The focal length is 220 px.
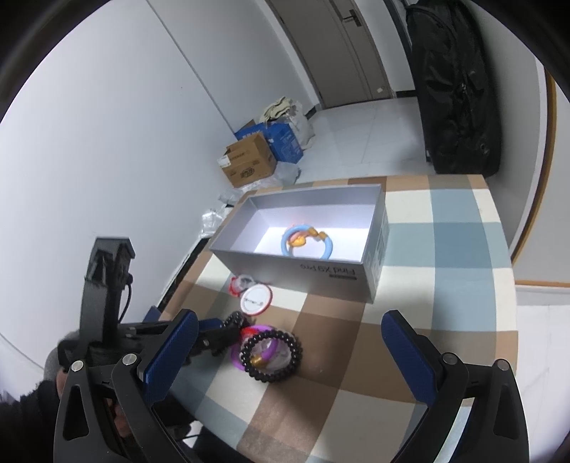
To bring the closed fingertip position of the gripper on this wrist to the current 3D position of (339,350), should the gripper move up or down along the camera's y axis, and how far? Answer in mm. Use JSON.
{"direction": "down", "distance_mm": 51}

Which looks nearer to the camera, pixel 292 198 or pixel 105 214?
pixel 292 198

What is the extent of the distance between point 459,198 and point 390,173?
85.3 centimetres

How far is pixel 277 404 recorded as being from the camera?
155 mm

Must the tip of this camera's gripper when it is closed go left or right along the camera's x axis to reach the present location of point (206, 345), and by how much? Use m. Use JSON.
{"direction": "left", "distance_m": 0.074}

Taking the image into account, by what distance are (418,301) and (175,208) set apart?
1126 mm

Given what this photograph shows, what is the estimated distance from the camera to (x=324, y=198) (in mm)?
241

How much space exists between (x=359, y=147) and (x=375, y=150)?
133 mm

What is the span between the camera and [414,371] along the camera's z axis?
6.6 cm

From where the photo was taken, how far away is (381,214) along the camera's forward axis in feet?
0.63

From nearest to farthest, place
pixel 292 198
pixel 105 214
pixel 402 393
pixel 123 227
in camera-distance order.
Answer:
pixel 402 393, pixel 292 198, pixel 105 214, pixel 123 227

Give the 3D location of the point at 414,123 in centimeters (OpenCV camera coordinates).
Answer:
(88.6, -88.9, 121.4)

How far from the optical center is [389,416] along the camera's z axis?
0.11 metres

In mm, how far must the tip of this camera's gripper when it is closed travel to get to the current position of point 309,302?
92

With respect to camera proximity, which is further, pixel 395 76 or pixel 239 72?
pixel 395 76

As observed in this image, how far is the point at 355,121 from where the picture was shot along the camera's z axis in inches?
62.59

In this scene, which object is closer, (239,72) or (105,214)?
(105,214)

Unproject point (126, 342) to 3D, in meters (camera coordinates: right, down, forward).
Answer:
(-0.124, 0.072, 0.120)

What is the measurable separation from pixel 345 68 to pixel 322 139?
1.09 m

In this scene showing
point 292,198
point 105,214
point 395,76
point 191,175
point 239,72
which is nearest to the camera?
point 292,198

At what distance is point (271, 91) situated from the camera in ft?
5.09

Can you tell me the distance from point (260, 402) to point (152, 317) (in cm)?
88.9

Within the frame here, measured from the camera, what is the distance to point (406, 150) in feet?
3.40

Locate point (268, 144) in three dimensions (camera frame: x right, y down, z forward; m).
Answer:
(-0.139, -0.628, 1.234)

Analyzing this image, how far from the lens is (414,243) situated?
0.679ft

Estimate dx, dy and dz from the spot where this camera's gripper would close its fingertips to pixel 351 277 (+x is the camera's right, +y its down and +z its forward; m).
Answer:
(0.046, -0.013, 0.036)

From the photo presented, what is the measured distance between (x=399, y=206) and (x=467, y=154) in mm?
239
